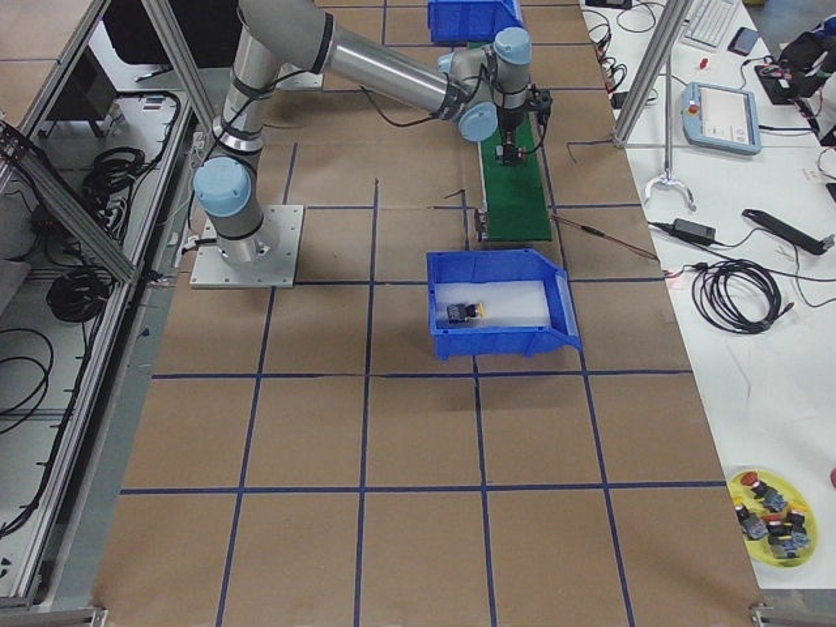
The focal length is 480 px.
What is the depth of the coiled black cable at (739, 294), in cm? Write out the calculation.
Endpoints: (707, 263), (771, 326)
Physical size: about 21.6 cm
Size in the image = sqrt((771 - 707)^2 + (326 - 263)^2) = 90 px
Depth = focal length * physical size / size in the image = 480 * 21.6 / 90 = 115.2 cm
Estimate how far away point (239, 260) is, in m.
1.182
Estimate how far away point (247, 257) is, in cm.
117.9
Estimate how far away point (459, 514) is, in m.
0.919
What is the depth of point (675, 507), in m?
0.921
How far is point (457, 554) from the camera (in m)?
0.886
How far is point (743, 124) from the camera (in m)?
1.511
